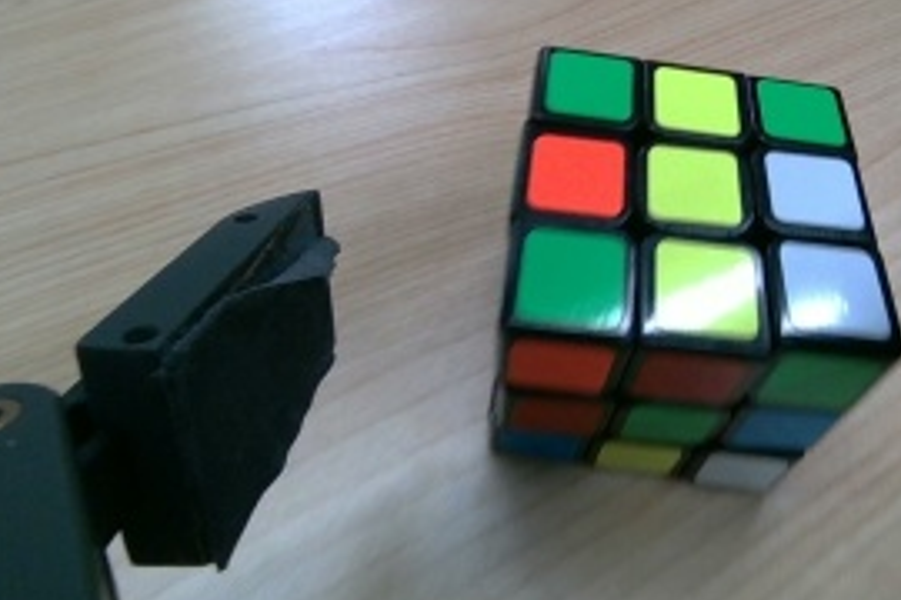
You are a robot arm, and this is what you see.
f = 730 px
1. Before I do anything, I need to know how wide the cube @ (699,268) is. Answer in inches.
Just about 2.0 inches.
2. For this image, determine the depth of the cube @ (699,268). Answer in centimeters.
That's 10.8 centimeters.
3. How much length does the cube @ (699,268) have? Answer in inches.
close to 3.0 inches
